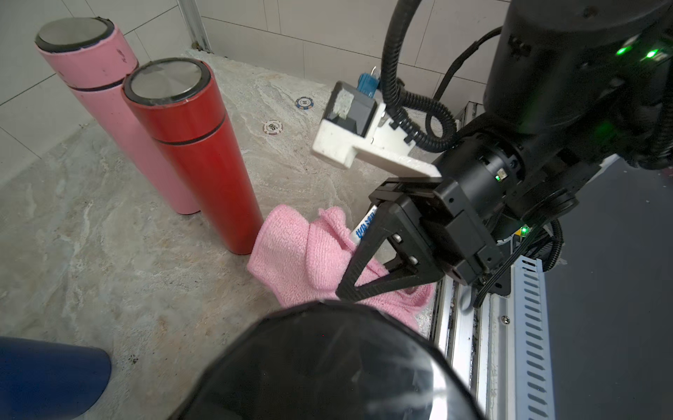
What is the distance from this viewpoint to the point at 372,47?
1.685 ft

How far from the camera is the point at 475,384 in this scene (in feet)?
0.884

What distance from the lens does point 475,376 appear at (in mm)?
274

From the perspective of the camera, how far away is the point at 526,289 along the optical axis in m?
0.320

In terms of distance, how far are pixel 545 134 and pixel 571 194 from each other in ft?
0.387

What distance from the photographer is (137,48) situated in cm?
52.9

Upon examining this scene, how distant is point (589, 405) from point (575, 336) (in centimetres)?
6.8

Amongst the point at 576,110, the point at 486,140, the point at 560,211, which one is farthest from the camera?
the point at 560,211

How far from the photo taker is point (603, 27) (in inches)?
3.89

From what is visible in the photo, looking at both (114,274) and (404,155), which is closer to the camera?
(404,155)

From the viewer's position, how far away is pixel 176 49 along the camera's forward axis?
60.8cm

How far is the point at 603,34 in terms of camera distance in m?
0.100

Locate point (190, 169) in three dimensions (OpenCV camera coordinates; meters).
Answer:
(-0.116, -0.040, 0.200)

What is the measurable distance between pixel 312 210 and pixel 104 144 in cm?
41.7

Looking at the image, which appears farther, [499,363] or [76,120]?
[76,120]

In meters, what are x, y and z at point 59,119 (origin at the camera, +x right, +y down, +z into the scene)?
(-0.512, -0.182, 0.450)

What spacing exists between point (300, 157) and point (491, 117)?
324mm

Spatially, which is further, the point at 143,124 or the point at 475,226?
the point at 143,124

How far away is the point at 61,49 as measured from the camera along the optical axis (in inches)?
7.33

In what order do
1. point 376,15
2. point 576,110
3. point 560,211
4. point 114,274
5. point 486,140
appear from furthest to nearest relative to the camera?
point 376,15
point 114,274
point 560,211
point 486,140
point 576,110

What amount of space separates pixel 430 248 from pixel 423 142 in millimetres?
74

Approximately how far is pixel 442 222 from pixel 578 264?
362 mm

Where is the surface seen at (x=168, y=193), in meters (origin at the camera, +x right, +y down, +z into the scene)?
(-0.222, -0.035, 0.329)
